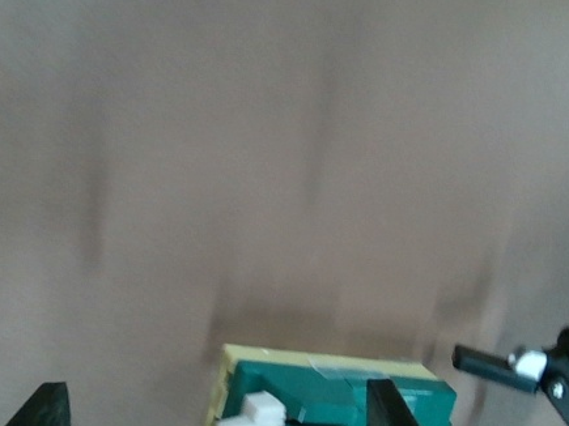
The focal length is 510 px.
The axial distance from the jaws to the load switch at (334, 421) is 4 centimeters.
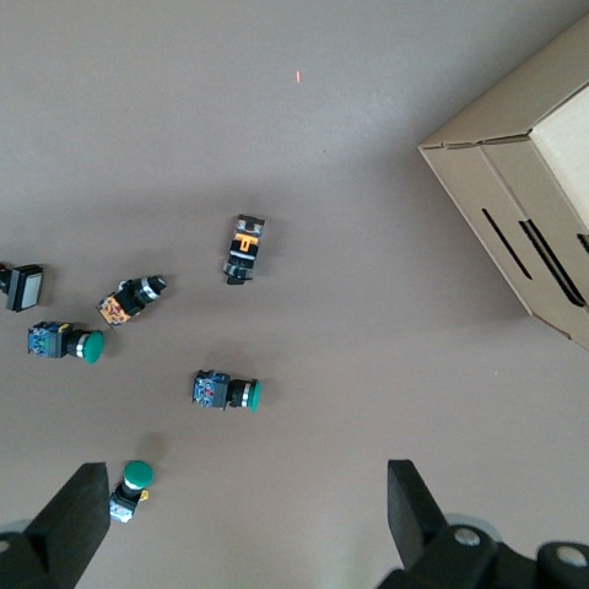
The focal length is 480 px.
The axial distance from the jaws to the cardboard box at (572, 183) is 12 centimeters.
